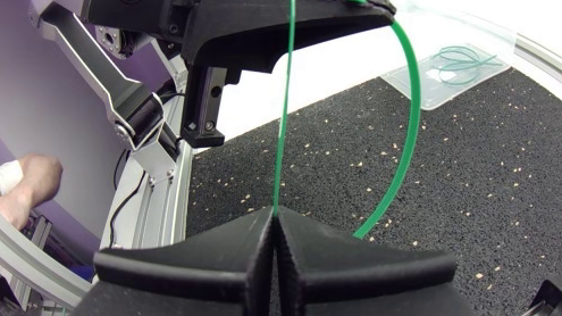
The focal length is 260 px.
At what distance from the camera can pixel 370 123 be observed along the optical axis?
339 millimetres

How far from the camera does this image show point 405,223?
224mm

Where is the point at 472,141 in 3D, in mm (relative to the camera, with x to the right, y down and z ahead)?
(232, -16, 249)

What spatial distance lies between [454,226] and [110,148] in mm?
1621

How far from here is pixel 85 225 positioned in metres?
1.085

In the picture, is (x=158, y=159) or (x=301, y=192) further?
(x=158, y=159)

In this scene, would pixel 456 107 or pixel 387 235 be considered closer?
pixel 387 235

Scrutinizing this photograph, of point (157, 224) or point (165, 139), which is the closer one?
point (157, 224)

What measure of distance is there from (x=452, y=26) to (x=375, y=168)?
488 millimetres

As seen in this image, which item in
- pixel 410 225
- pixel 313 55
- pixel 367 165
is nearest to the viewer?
pixel 410 225

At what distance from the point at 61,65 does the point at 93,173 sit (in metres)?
0.652

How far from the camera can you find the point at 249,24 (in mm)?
95

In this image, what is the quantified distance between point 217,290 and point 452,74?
44.6 centimetres

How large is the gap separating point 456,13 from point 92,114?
5.612ft

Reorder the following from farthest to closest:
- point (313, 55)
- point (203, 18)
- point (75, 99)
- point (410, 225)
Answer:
point (75, 99)
point (313, 55)
point (410, 225)
point (203, 18)

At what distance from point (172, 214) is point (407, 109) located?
0.355 m

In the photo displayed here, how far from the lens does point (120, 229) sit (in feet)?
1.281

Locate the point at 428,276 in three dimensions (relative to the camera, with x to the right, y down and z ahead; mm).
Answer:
(26, 21, 37)

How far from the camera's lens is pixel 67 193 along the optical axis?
1.014m

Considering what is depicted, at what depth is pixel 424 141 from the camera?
281 millimetres

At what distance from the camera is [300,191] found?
11.98 inches

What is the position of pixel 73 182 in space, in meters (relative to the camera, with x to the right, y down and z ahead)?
(-1.113, 0.149, 1.054)

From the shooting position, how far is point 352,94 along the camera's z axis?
0.401m
